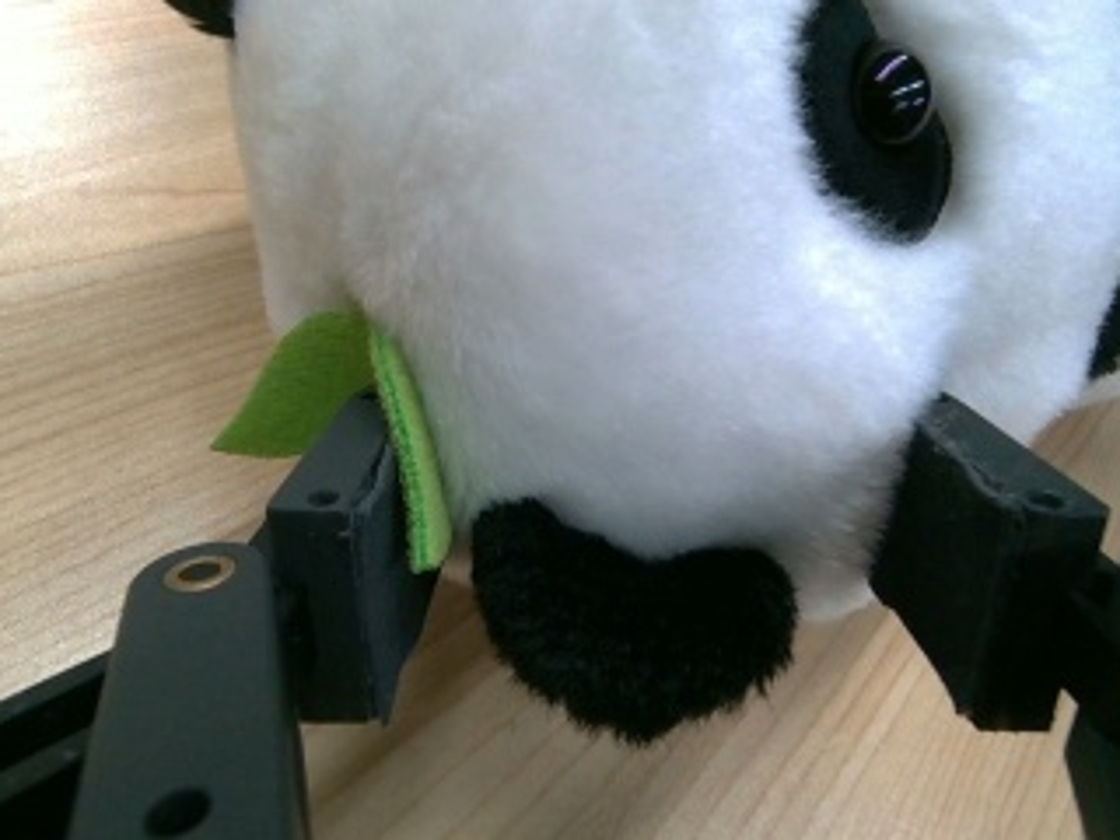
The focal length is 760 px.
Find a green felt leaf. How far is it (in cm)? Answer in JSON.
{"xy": [428, 530], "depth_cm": 8.2}
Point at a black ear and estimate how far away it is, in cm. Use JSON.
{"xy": [642, 642], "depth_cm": 8.7}
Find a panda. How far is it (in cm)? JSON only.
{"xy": [705, 222], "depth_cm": 8.2}
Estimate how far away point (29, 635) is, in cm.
10.2
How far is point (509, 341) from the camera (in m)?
0.09
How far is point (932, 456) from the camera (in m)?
0.08
